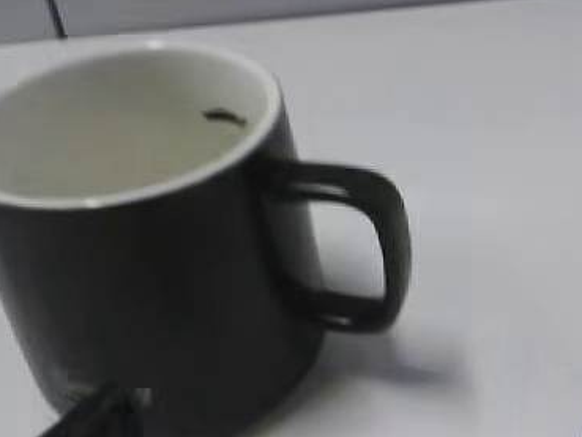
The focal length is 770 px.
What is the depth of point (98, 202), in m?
0.16
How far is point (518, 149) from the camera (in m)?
0.32
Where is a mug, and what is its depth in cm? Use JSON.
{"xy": [201, 281], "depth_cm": 18.1}
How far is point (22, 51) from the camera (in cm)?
40.6
